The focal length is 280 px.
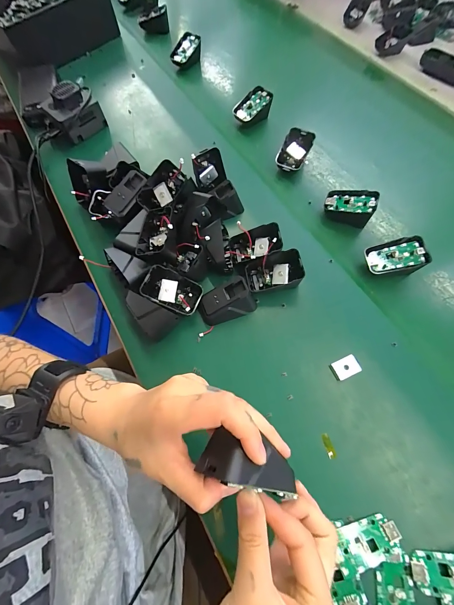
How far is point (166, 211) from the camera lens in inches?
14.33

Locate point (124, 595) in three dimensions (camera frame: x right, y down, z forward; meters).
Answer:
(-0.099, 0.285, 0.268)

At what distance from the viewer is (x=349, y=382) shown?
314mm

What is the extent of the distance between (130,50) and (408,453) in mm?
960

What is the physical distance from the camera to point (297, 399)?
1.011 ft

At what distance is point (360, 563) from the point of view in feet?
0.80

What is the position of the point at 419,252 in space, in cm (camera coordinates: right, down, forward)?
(24.3, -6.3, 35.0)

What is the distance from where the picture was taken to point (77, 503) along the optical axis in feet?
0.91

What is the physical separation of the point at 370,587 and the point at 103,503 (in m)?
0.26

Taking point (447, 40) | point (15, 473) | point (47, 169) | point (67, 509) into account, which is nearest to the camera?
point (15, 473)

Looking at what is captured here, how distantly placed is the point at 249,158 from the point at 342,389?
414 millimetres

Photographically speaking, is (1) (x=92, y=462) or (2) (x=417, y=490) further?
(1) (x=92, y=462)

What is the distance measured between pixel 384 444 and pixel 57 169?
623mm

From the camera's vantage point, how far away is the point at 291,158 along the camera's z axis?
1.473 feet

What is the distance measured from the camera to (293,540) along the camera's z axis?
18.3 cm

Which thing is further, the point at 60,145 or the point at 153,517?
the point at 60,145

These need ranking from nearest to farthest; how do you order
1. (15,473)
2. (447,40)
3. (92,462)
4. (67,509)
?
(15,473) → (67,509) → (92,462) → (447,40)

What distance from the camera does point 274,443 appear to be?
0.20 metres

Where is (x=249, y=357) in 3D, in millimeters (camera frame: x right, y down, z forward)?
(27, 66, 332)

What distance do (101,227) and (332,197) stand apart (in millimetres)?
353

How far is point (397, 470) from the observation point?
0.28 metres

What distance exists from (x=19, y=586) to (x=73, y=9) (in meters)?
0.93

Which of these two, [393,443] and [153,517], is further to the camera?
[153,517]
